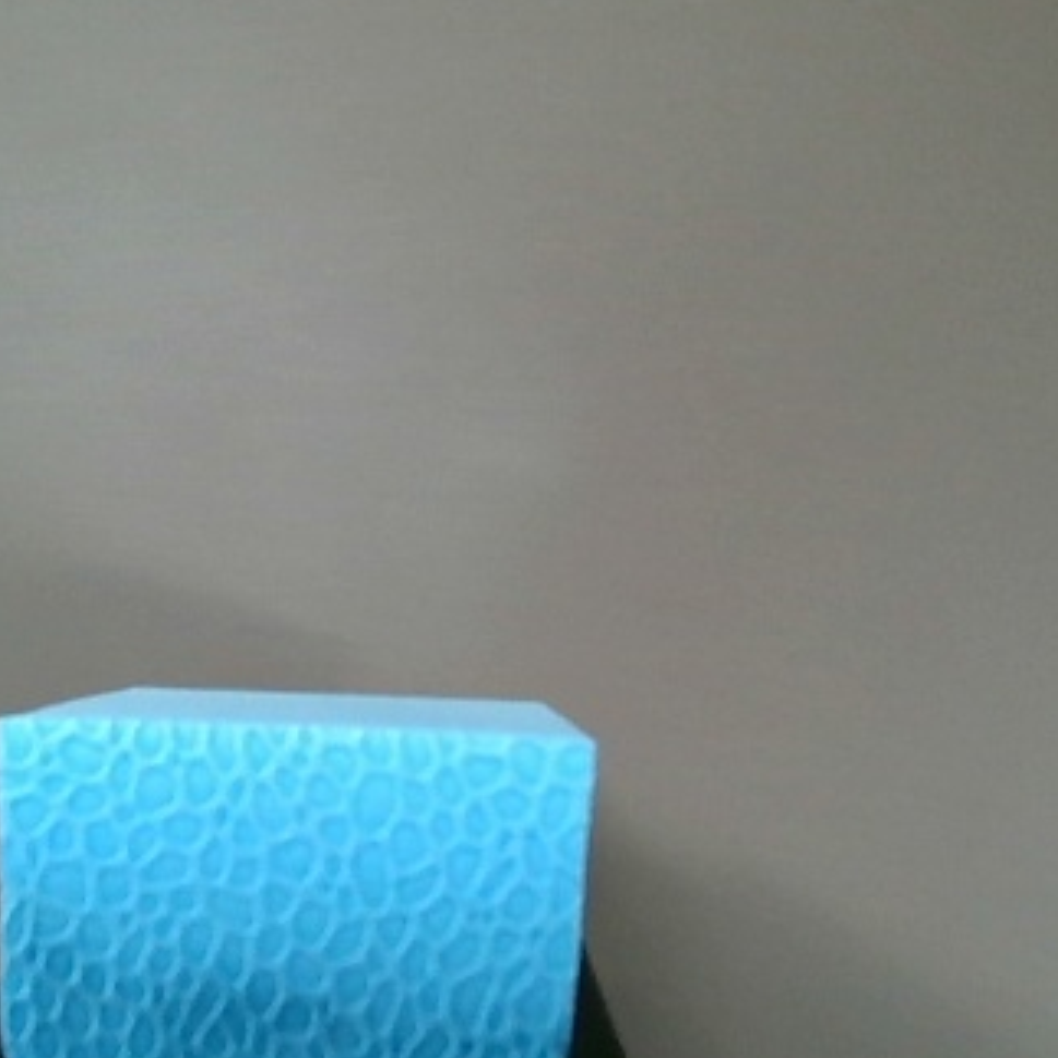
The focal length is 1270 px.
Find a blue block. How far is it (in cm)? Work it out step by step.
Position in the image: (293, 931)
Endpoints: (1, 1003), (571, 1003)
Size in pixels = 571 - 1 = 570 px
Real size: about 5.7 cm
Distance = focal length * real size / size in pixels = 1270 * 5.7 / 570 = 12.7 cm
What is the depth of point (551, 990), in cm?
12.6
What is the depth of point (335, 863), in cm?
12.5
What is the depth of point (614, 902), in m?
0.221
